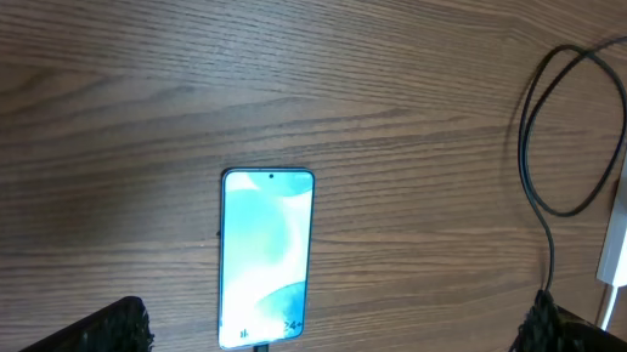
**Question:** How wide must the gripper open to fit around the phone located at [266, 198]?
1) 4.6 cm 2) 11.9 cm 3) 7.4 cm
**Answer:** 3) 7.4 cm

**Question:** Quick one: depth of the phone located at [266, 198]?
1) 31.9 cm 2) 49.8 cm 3) 77.7 cm 4) 121.3 cm
**Answer:** 1) 31.9 cm

